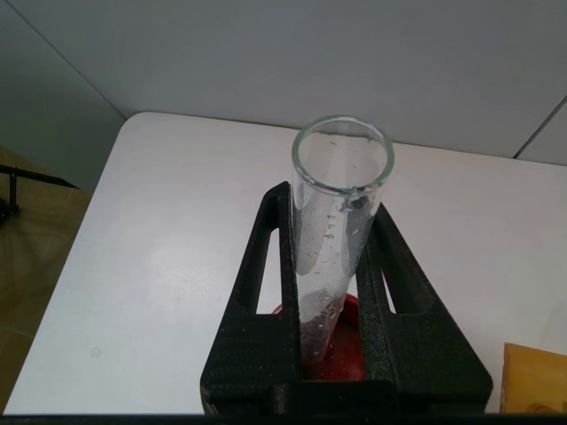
Prompt: Quick one: depth of the surface at 467,195?
Response: 32.9 cm

Prompt: Please determine whether the surface at 549,327 is closer to the camera than the surface at 70,332. Answer yes or no.
Response: yes

Prompt: Give the depth of the surface at 347,105 relative to the camera.
Response: 31.8 cm

Prompt: How far does the surface at 25,215 sit from the surface at 25,280?
Response: 24.1 cm

Prompt: depth of the surface at 139,368
Response: 32.8 cm

